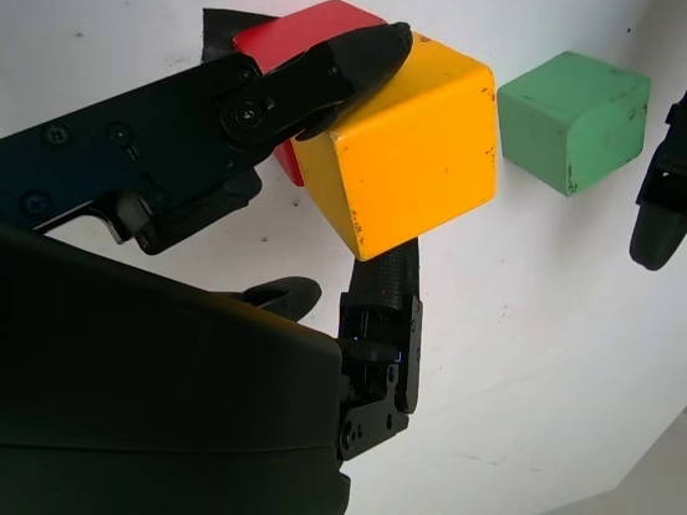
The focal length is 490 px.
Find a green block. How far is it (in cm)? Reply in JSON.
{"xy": [571, 116], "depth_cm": 22.6}
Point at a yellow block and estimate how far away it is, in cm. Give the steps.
Location: (406, 163)
Edge pixels: (331, 224), (492, 81)
Apparent size = sqrt((492 - 331)^2 + (224 - 81)^2) = 215 px
True size: about 6.2 cm
Distance from the camera = focal length * true size / apparent size = 490 * 6.2 / 215 = 14.1 cm
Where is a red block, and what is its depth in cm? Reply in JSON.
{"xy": [279, 39], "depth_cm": 17.5}
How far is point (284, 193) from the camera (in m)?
0.244
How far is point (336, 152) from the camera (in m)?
0.124
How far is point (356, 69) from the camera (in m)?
0.105
